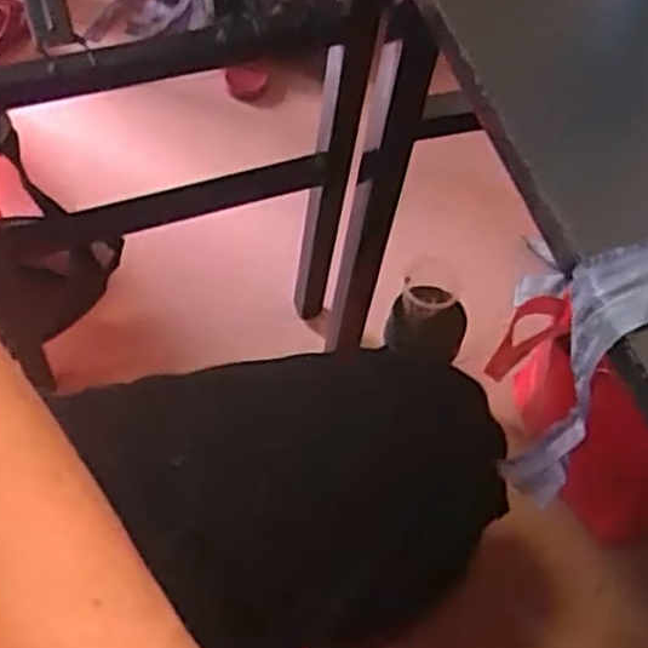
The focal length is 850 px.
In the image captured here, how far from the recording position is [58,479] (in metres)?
0.269

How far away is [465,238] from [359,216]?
0.285m

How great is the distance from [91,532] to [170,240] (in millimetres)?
830

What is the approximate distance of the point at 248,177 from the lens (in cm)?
85.0

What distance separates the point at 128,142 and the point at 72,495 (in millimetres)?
1175

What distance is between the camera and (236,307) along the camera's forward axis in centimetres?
110.7

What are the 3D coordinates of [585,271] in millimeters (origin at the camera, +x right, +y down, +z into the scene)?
(88, -18, 287)

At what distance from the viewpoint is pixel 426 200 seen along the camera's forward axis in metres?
1.158

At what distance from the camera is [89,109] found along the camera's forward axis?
132.5cm

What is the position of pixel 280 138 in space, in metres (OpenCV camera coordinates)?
(-0.074, -0.313, 1.409)

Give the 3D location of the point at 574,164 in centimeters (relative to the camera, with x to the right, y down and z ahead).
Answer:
(16.1, -10.4, 54.1)

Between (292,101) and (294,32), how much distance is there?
0.707m

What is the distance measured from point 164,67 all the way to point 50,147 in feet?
2.469

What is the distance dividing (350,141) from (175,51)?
252 millimetres

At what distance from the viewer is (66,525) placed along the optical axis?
259 millimetres

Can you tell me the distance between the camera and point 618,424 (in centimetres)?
87.3

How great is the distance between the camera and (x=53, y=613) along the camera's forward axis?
0.799 ft

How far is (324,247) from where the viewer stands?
1.005 metres
